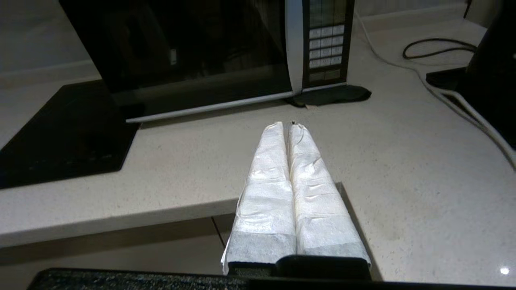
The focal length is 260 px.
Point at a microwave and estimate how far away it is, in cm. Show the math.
Pixel: (192, 56)
Edges: (93, 61), (347, 61)
Size in the image = 347 - 93 = 254 px
Physical size ≈ 48.6 cm
Depth = focal length * physical size / size in the image = 260 * 48.6 / 254 = 49.7 cm
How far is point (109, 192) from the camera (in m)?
0.46
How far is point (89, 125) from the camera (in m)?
0.65
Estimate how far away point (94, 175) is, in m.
0.50
